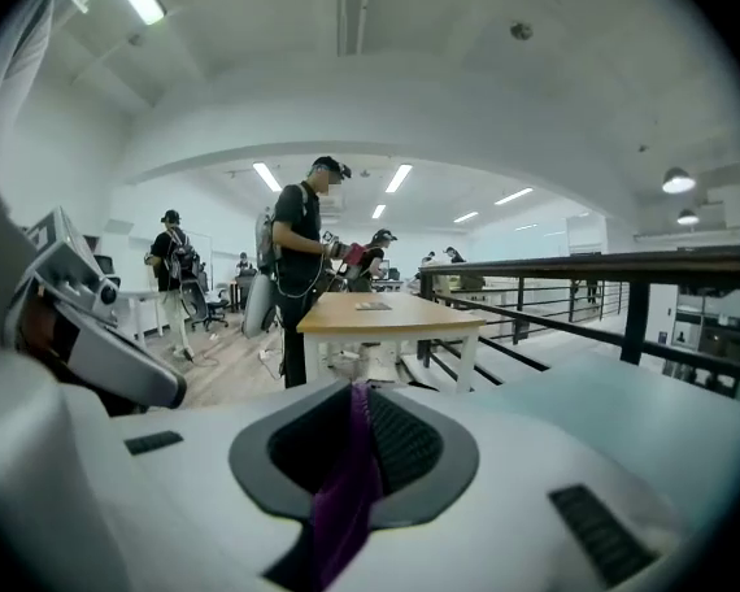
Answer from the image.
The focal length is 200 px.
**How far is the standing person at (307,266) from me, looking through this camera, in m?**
1.003 m, roughly.

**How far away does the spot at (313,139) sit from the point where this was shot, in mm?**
About 1396 mm from the camera.

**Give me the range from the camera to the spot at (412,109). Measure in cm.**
Looks like 145.5 cm.

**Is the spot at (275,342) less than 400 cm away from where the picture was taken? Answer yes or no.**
Yes

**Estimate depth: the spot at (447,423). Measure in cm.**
7.1 cm or so.

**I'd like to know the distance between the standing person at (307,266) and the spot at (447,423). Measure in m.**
My estimate is 1.023 m.

